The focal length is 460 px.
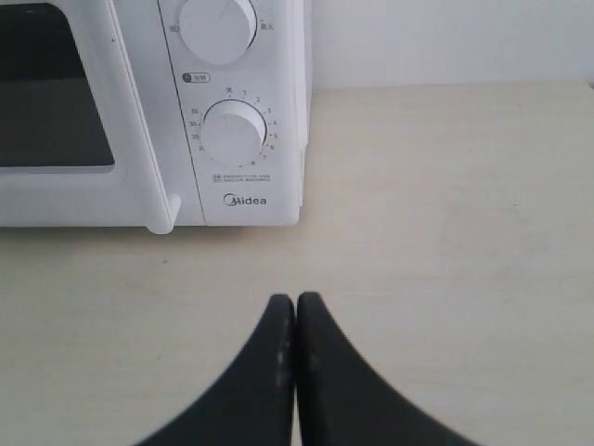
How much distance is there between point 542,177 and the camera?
18.43 inches

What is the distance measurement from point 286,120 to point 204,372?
0.597ft

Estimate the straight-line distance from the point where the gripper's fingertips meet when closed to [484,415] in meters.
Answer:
0.21

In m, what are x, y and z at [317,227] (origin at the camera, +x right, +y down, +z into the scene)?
(0.021, 0.022, 0.423)

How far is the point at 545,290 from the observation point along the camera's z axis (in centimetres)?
34.8

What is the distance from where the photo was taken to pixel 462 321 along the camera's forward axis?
0.33m

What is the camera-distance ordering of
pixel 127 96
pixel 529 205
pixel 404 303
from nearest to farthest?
pixel 127 96 → pixel 404 303 → pixel 529 205

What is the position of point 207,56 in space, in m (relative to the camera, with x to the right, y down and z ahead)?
(-0.056, -0.093, 0.291)

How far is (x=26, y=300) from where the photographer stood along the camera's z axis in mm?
365

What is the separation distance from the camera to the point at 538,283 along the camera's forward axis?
0.35m

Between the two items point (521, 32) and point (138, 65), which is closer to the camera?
point (138, 65)

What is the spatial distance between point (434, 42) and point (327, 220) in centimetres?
35.0

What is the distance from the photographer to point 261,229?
1.390 ft

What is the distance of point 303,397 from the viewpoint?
9.5cm

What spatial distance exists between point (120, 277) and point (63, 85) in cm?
15.6

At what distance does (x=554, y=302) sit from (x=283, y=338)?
314mm

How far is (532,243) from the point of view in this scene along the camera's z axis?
0.39 meters

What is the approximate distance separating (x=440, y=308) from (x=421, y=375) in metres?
0.06

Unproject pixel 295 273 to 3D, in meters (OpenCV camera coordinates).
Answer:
(0.000, 0.058, 0.375)

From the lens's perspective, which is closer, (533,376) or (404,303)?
(533,376)

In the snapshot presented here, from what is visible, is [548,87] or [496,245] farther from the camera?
[548,87]

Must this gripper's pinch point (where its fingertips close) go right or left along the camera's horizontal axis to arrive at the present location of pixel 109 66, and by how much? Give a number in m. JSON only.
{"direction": "left", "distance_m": 0.111}

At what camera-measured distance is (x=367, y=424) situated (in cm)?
6.4

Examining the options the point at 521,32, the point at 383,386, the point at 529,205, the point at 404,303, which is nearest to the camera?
the point at 383,386

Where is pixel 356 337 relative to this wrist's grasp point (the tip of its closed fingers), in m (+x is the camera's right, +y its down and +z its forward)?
(0.044, 0.062, 0.201)

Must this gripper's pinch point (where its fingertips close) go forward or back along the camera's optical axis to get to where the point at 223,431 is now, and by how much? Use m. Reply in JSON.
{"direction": "back", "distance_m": 0.058}

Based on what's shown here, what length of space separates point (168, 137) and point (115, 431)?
19.7 centimetres
